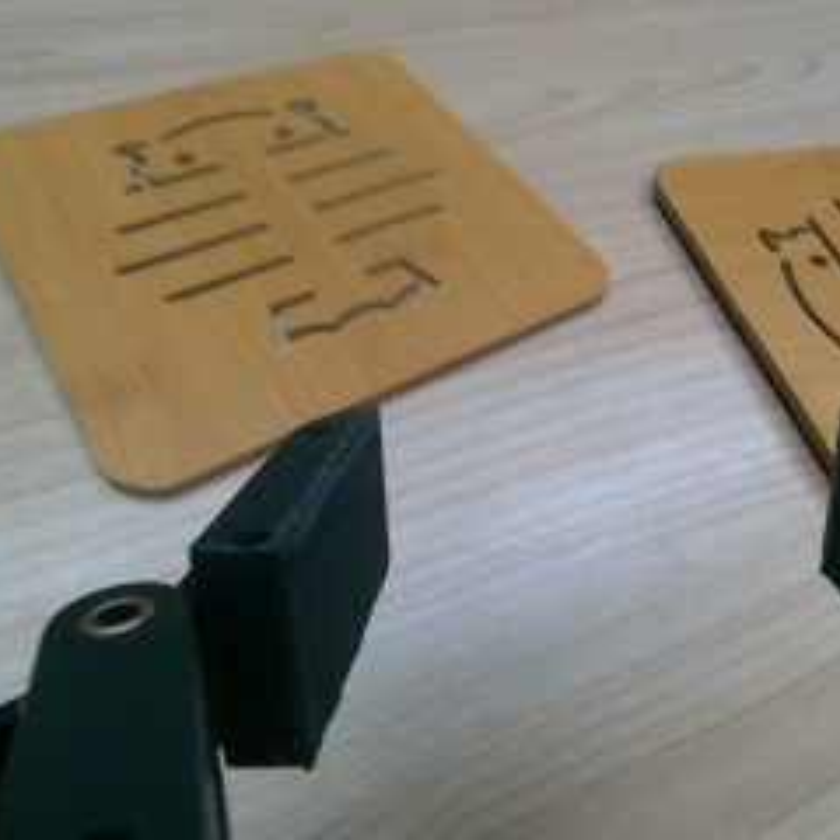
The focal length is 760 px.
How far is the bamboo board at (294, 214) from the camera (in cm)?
22.4
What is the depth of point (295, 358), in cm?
18.5
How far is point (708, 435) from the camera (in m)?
0.19
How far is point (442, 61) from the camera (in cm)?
27.9
